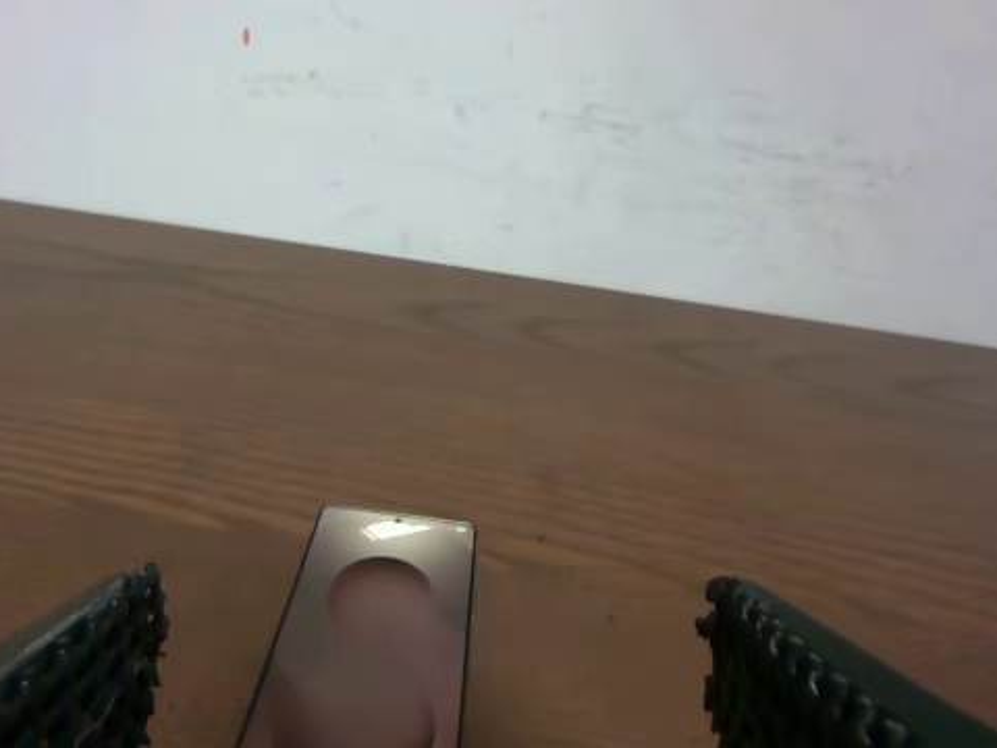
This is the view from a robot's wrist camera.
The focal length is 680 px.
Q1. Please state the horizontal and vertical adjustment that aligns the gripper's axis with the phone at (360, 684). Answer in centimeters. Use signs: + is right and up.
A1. (-3, -15)

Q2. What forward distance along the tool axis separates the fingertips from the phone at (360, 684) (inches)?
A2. 4

